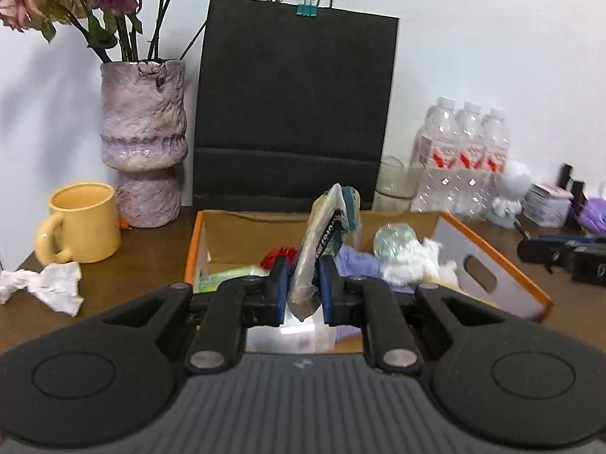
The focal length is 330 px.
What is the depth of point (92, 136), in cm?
49.3
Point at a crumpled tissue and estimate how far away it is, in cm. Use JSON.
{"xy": [42, 282], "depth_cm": 26.3}
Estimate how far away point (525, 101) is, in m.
0.574
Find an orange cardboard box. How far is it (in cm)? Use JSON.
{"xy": [500, 270], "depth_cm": 31.8}
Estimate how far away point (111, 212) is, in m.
0.361
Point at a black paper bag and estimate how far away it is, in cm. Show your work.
Location: (293, 108)
Edge pixels: (196, 101), (386, 123)
Apparent size = √((386 - 196)² + (123 - 101)²) = 191 px
Real size ≈ 25.1 cm
Distance from the camera = focal length × real size / apparent size = 330 × 25.1 / 191 = 43.4 cm
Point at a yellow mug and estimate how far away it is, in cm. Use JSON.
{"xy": [82, 223], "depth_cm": 32.3}
